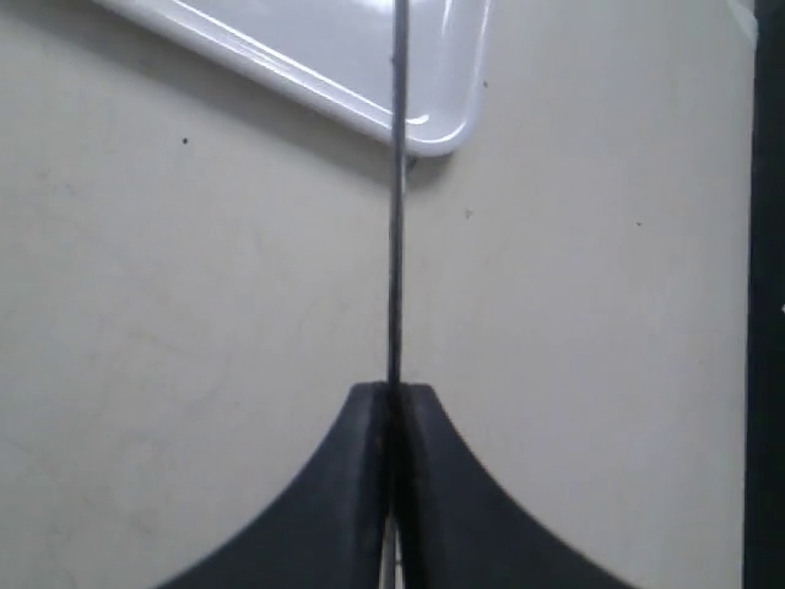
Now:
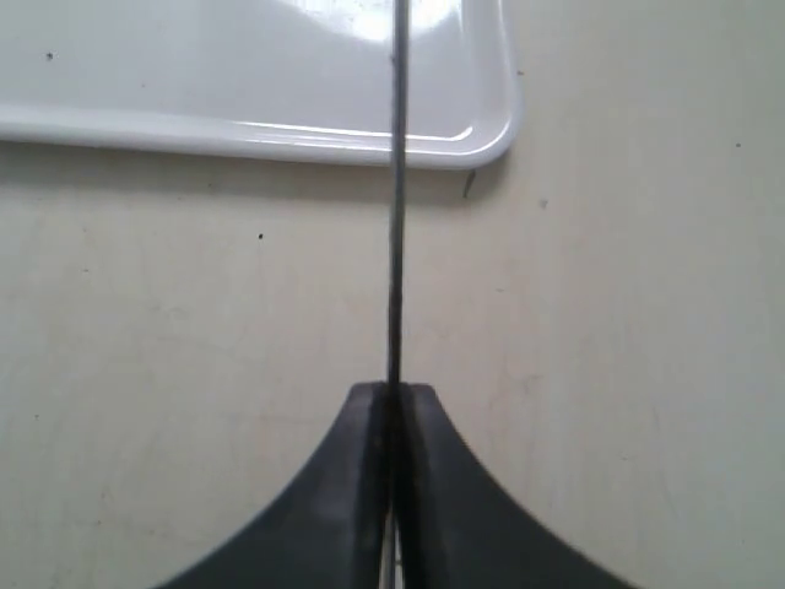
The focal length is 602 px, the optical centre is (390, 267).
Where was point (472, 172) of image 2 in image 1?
[415, 159]
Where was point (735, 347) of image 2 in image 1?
[584, 398]
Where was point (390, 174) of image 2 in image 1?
[338, 130]
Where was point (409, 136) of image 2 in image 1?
[367, 101]
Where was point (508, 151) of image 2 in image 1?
[453, 152]
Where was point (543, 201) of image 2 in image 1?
[469, 212]
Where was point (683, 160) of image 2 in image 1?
[593, 219]
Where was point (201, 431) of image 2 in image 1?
[53, 327]
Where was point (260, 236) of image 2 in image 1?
[184, 140]
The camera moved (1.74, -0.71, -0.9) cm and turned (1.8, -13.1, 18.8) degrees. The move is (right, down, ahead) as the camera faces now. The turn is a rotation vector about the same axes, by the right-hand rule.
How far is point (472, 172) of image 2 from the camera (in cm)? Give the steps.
In image 1: (415, 159)
Lens distortion: small
Corrected for the turn = (415, 159) rotated by (-1.8, 13.1, -18.8) degrees = (519, 150)
Parallax in x = 519 - 472 = 47 px
Pixels from centre = 519 - 390 = 129 px
Depth = (focal length * move right - pixels from centre * move ahead) / parallax = (602 * 1.74 - 129 * (-0.9)) / 47 = (1047.48 - (-116.1)) / 47 = 1163.58 / 47 = 24.8 cm
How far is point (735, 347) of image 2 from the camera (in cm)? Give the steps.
In image 1: (584, 398)
Lens distortion: small
Corrected for the turn = (584, 398) rotated by (-1.8, 13.1, -18.8) degrees = (792, 332)
Parallax in x = 792 - 735 = 57 px
Pixels from centre = 792 - 390 = 402 px
Depth = (focal length * move right - pixels from centre * move ahead) / parallax = (602 * 1.74 - 402 * (-0.9)) / 57 = (1047.48 - (-361.8)) / 57 = 1409.28 / 57 = 24.7 cm
